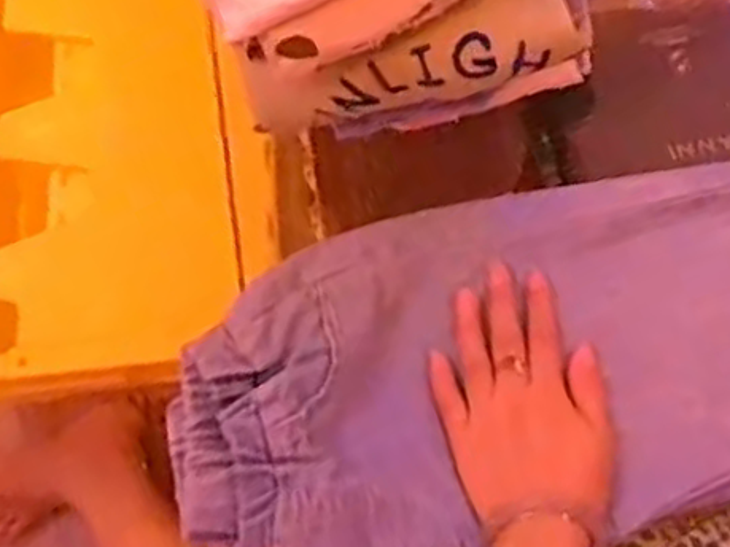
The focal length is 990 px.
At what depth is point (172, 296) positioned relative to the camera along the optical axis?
83.2 centimetres

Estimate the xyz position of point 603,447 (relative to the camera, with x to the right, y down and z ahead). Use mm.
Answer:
(133, 96, 549)

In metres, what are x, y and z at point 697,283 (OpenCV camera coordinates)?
(0.199, 0.007, 0.579)

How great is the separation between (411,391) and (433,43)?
211 millimetres

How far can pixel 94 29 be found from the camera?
866mm

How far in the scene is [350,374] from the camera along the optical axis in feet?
1.891

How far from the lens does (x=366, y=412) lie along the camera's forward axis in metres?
0.575

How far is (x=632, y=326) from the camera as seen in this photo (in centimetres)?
57.6

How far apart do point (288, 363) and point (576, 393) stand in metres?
0.162

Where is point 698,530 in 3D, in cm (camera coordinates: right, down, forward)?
(19.6, 15.1, 57.8)

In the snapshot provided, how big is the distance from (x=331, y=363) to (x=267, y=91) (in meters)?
0.161

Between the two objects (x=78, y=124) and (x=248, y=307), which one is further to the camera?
(x=78, y=124)

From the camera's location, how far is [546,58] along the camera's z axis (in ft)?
1.509

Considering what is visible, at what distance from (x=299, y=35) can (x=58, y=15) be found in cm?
49.9

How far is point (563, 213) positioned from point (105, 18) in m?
0.471

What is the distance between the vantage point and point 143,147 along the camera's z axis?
0.846 m

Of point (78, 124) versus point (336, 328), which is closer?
point (336, 328)

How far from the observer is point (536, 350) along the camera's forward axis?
571 millimetres

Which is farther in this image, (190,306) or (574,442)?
(190,306)

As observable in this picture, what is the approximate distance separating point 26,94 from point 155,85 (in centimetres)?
24.8

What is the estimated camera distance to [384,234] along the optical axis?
0.594 meters
